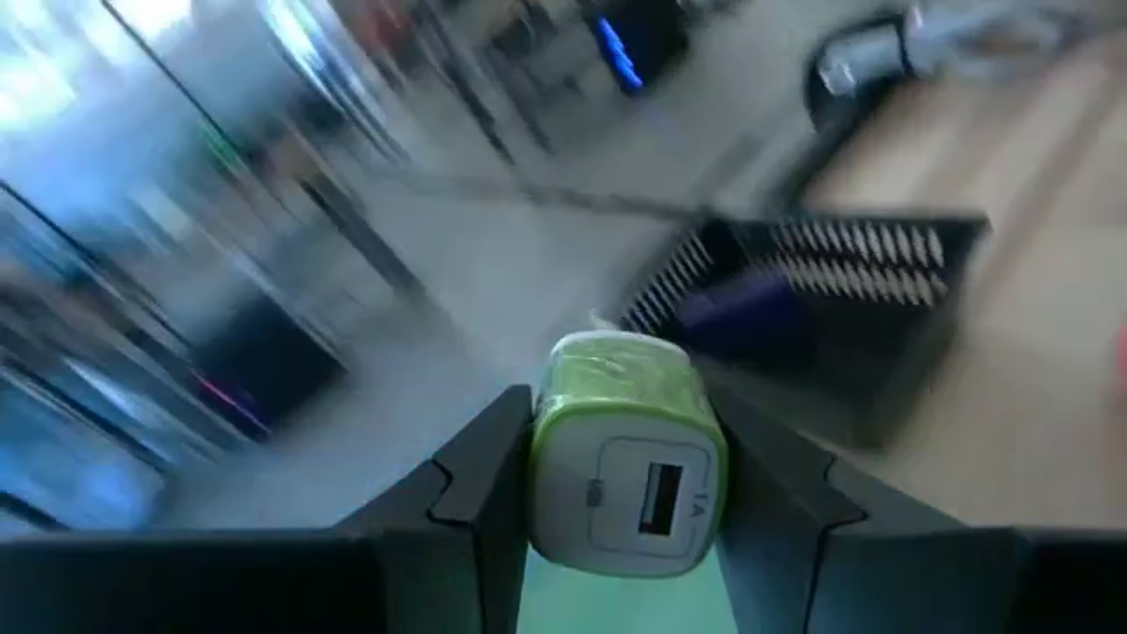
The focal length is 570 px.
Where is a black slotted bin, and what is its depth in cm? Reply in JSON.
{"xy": [870, 270], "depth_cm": 29.4}
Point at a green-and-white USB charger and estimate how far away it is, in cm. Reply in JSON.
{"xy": [627, 439], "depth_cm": 8.1}
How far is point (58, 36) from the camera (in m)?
2.261
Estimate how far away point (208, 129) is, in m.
2.554
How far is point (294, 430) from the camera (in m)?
2.344
